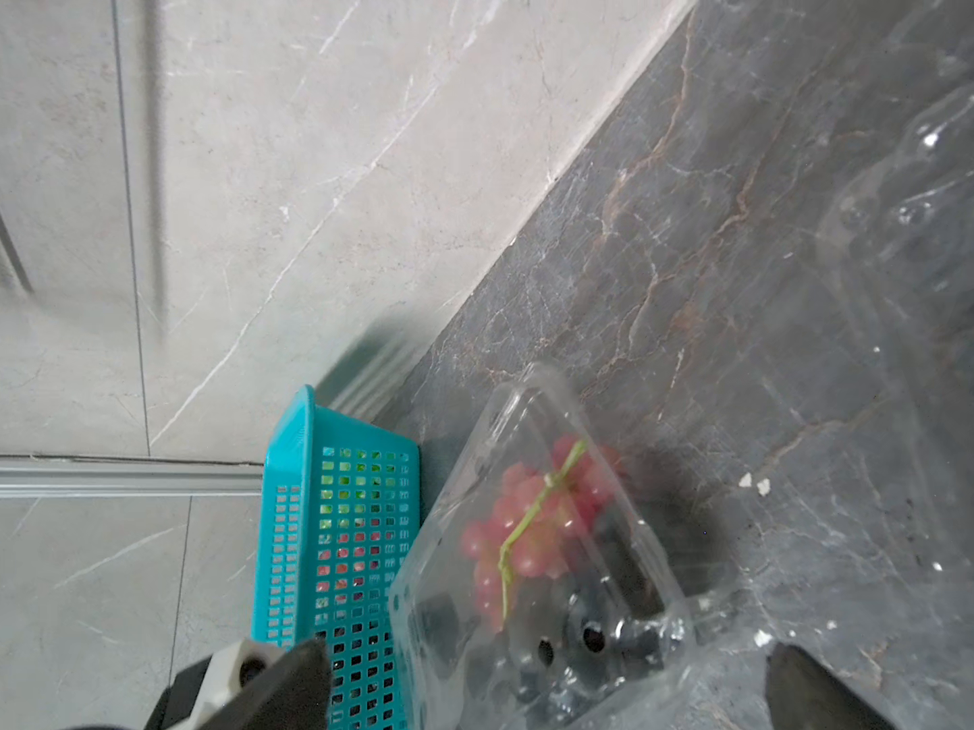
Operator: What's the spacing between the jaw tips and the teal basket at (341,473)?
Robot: approx. 12.4 in
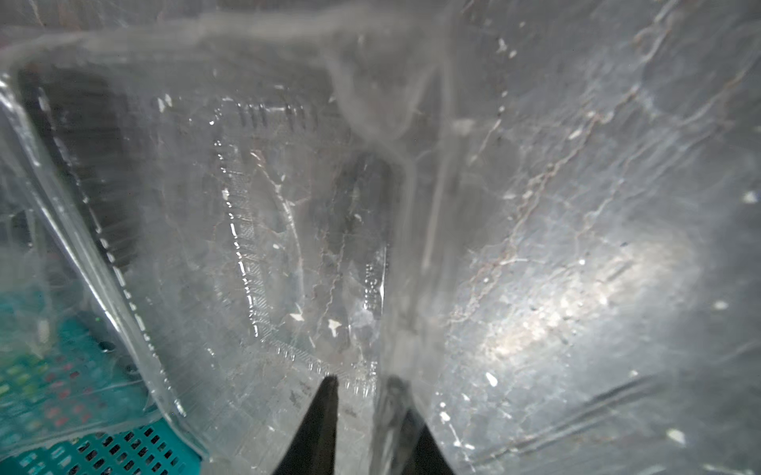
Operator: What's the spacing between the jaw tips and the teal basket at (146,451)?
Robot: approx. 13.4 in
